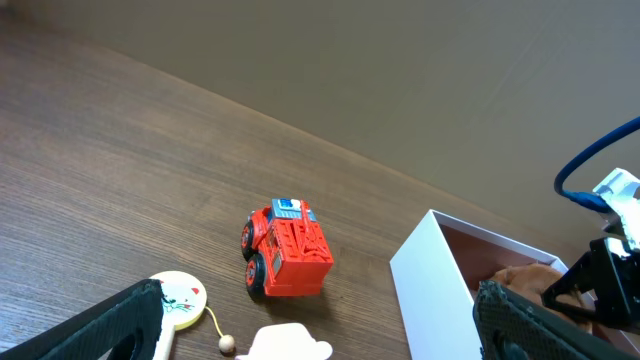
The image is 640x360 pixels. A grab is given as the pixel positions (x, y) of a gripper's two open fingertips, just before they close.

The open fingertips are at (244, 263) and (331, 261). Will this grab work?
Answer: Yes

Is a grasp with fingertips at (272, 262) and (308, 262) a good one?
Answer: No

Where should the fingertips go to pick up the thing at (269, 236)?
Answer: [[241, 235], [334, 270]]

